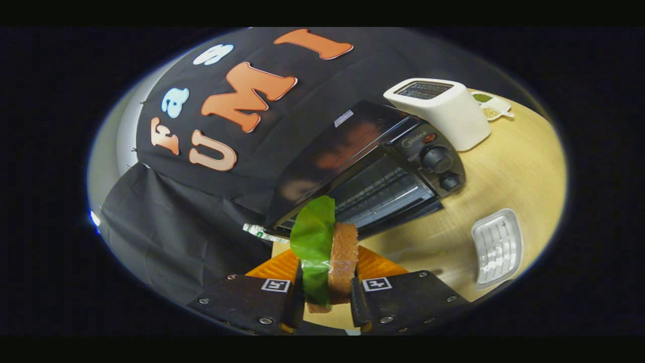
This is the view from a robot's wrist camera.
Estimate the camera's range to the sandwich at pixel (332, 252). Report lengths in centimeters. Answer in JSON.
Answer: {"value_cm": 9.3}
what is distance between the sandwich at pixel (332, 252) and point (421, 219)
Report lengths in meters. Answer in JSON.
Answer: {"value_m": 0.210}
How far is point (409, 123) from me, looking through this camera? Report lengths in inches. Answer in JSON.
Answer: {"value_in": 5.2}
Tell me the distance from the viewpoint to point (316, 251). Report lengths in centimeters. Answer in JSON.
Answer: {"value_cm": 9.5}
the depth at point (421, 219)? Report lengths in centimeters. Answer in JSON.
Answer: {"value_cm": 23.7}
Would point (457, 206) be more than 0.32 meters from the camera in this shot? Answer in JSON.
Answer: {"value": false}
